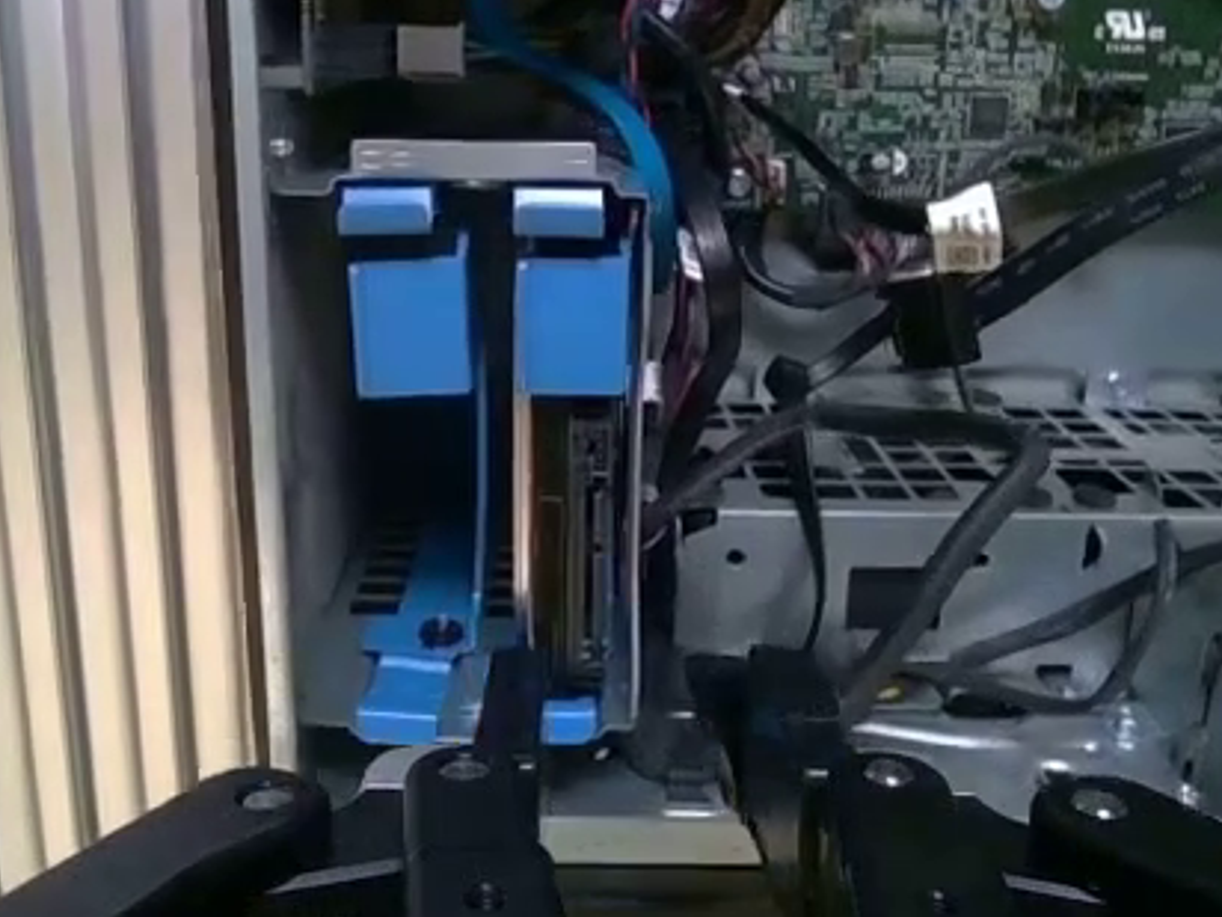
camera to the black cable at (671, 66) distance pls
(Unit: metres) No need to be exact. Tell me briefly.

0.27 m, roughly.

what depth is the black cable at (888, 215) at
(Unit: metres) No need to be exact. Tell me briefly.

0.34 m, roughly.

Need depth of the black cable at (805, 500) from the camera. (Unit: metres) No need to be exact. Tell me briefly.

About 0.28 m from the camera.

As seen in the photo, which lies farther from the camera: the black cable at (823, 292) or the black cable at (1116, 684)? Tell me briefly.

The black cable at (823, 292).

